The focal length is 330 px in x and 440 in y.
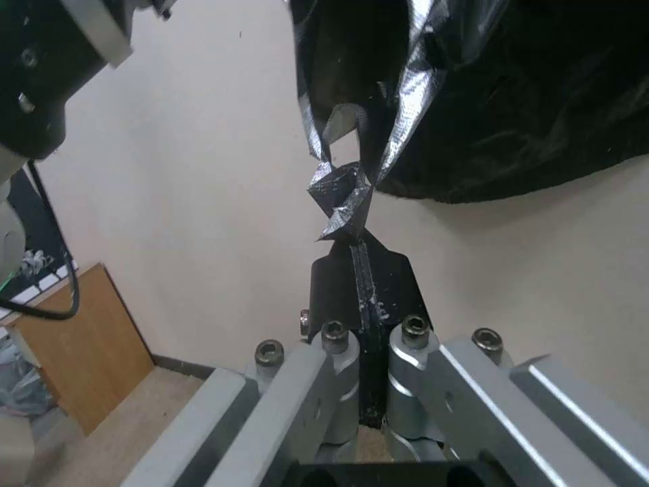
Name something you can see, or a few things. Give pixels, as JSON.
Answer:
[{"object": "bag", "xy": [341, 196]}]

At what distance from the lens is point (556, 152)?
32.8cm

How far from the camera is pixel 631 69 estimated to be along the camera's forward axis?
282 millimetres

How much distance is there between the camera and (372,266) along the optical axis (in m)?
0.134
